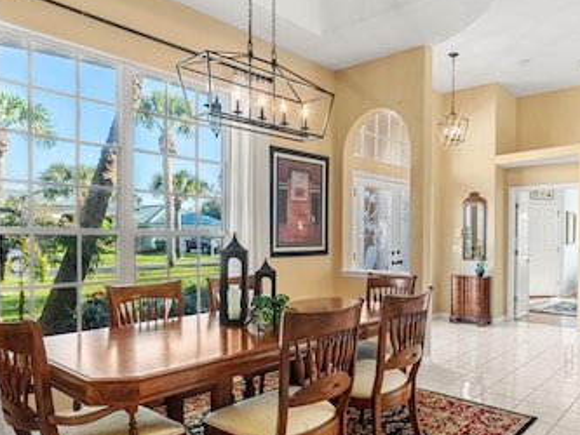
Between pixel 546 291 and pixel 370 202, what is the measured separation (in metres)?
4.90

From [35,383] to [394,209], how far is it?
5663mm

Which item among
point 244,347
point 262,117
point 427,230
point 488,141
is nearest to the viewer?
point 244,347

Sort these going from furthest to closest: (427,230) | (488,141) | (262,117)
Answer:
1. (488,141)
2. (427,230)
3. (262,117)

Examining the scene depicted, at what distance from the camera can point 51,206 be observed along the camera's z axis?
3.49 meters

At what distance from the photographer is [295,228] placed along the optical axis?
15.5ft

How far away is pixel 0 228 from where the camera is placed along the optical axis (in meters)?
3.26

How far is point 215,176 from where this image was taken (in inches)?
168

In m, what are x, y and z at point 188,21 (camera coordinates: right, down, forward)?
(-0.78, -1.64, 4.06)

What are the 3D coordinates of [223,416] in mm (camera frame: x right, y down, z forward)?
(-280, 934, 2137)

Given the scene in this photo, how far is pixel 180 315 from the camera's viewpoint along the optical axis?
3.17 meters

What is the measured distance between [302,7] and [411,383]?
3.31 meters

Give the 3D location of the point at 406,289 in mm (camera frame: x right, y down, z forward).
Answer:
(970, 591, 3463)

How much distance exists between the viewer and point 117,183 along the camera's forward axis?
3.73 m

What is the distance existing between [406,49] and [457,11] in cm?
85

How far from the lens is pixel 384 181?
21.3 feet

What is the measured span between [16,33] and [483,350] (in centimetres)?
494

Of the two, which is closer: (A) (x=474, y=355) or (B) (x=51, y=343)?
(B) (x=51, y=343)

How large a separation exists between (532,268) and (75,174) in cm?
808

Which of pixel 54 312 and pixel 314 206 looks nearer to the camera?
pixel 54 312

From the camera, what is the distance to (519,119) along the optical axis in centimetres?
687

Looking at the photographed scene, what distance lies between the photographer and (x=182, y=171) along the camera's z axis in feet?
13.4

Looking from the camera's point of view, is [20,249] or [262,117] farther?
[20,249]
